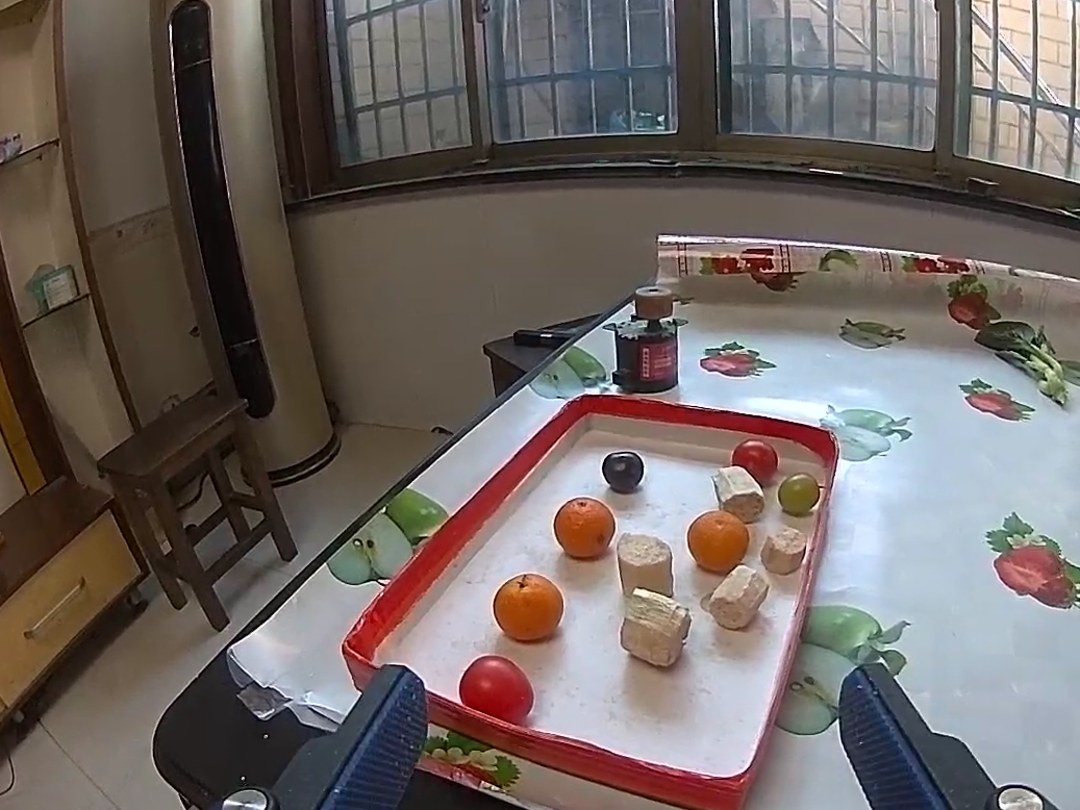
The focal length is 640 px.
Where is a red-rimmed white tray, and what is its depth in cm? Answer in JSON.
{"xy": [733, 677], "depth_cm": 30.6}
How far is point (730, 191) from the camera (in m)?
1.442
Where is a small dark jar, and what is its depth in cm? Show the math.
Location: (646, 353)
Opposite edges: (613, 339), (678, 339)
Apparent span = 678 - 613 = 65 px
Real span ≈ 5.8 cm
Depth = focal length * real span / apparent span = 640 * 5.8 / 65 = 57.1 cm
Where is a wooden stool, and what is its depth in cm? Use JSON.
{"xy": [178, 439], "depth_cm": 126.4}
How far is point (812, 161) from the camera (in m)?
1.423
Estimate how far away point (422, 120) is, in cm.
179.6
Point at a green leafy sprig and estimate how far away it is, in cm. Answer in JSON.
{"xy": [1039, 355], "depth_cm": 59.9}
